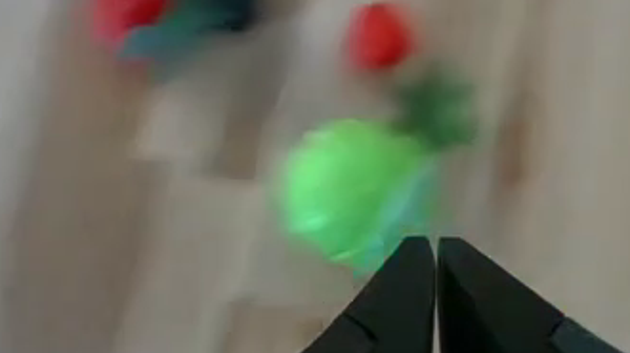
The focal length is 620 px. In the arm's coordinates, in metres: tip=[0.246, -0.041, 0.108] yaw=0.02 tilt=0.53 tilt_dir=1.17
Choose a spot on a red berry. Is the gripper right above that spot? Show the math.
Red berry: pixel (380, 35)
Going straight down, the gripper lands at: (350, 257)
Offset right in the image ≈ 0.011 m
Offset up in the image ≈ 0.079 m
Image right, in the arm's axes = (cos(yaw), sin(yaw)) = (cos(0.02), sin(0.02)) = (1.000, 0.020)
Image up, in the arm's axes = (-sin(yaw), cos(yaw)) = (-0.020, 1.000)
Move = offset right × image right + offset up × image up = 0.011 × (1.000, 0.020) + 0.079 × (-0.020, 1.000) = (0.009, 0.079) m
Goal = tip + move = (0.246, -0.041) + (0.009, 0.079) = (0.255, 0.038) m
Length of the move = √(0.009² + 0.079²) = 0.080 m
Lined up (within 0.02 m)? 0.080 ≥ 0.02, so no
